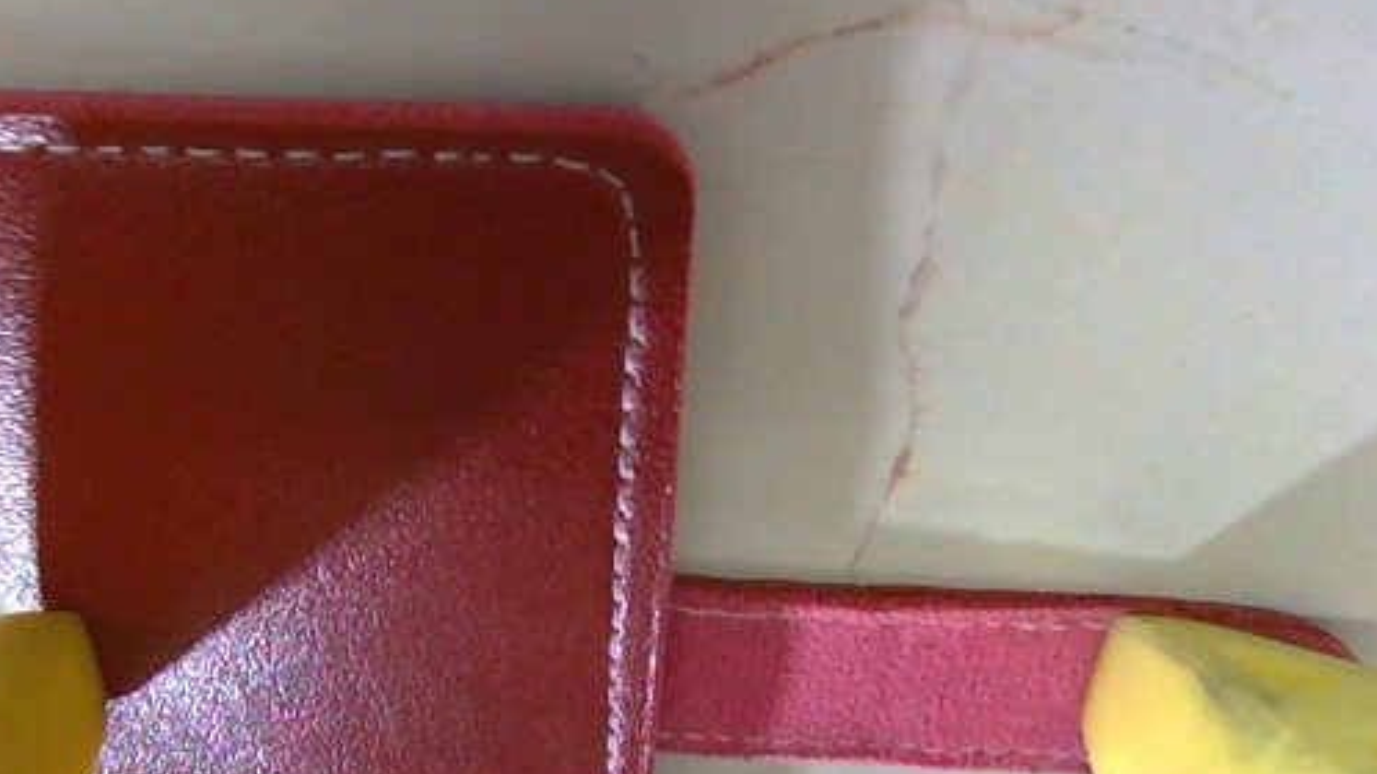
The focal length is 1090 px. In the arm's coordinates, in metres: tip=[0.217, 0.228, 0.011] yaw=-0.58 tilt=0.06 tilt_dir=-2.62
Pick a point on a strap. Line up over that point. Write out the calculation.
Strap: pixel (922, 684)
Going straight down, the gripper lands at: (599, 667)
Error right in the picture: about 0.028 m
Error up in the picture: about -0.001 m
Picture right, in the arm's axes = (cos(yaw), sin(yaw)) = (cos(-0.58), sin(-0.58)) = (0.836, -0.548)
Picture up, in the arm's axes = (-sin(yaw), cos(yaw)) = (0.548, 0.836)
Move = error right * picture right + error up * picture up = 0.028 * (0.836, -0.548) + (-0.001) * (0.548, 0.836) = (0.023, -0.016) m
Target = tip + move = (0.217, 0.228) + (0.023, -0.016) = (0.240, 0.212) m
Length of the move = sqrt(0.023^2 + (-0.016)^2) = 0.028 m
Already lined up (within 0.02 m)? 0.028 >= 0.02, so no
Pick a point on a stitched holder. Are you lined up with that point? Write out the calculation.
Stitched holder: pixel (341, 446)
Going straight down, the gripper lands at: (599, 667)
Error right in the picture: about -0.019 m
Error up in the picture: about 0.026 m
Picture right, in the arm's axes = (cos(yaw), sin(yaw)) = (cos(-0.58), sin(-0.58)) = (0.836, -0.548)
Picture up, in the arm's axes = (-sin(yaw), cos(yaw)) = (0.548, 0.836)
Move = error right * picture right + error up * picture up = -0.019 * (0.836, -0.548) + 0.026 * (0.548, 0.836) = (-0.002, 0.032) m
Target = tip + move = (0.217, 0.228) + (-0.002, 0.032) = (0.215, 0.260) m
Length of the move = sqrt((-0.002)^2 + 0.032^2) = 0.032 m
Lined up (within 0.02 m)? 0.032 >= 0.02, so no
